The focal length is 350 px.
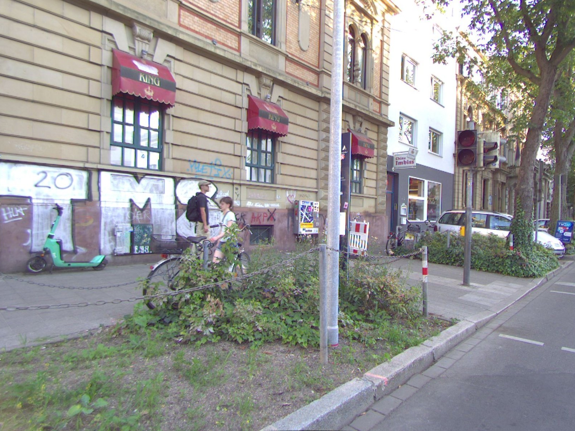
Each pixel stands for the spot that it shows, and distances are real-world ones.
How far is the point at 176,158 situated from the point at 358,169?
25.8ft

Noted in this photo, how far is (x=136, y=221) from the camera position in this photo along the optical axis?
789cm

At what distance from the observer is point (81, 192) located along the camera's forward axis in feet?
23.9

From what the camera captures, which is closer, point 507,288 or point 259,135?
point 507,288

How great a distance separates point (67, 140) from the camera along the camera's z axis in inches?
280

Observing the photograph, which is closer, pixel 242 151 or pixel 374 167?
pixel 242 151

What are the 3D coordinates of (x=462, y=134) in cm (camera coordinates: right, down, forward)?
(370, -164, 724)

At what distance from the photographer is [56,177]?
699 centimetres

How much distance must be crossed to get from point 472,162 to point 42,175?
836 cm

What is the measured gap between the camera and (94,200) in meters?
7.33

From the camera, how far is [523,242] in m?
9.66

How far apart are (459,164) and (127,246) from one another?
23.9ft

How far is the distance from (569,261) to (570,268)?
81.9 inches

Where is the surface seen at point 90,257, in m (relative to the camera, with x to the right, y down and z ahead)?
(-3.74, 0.77, 7.00)

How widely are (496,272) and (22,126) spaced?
1067cm

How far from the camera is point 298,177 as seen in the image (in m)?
11.6

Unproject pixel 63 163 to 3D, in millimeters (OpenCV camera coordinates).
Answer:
(-4249, -952, 7051)

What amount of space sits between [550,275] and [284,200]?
7.70 meters

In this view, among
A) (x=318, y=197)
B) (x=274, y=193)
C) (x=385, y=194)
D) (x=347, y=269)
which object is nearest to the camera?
(x=347, y=269)

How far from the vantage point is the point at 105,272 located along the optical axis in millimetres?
6770

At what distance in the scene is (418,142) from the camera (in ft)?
59.1

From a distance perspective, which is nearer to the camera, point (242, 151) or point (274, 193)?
point (242, 151)

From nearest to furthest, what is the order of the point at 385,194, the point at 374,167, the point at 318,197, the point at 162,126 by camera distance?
1. the point at 162,126
2. the point at 318,197
3. the point at 374,167
4. the point at 385,194
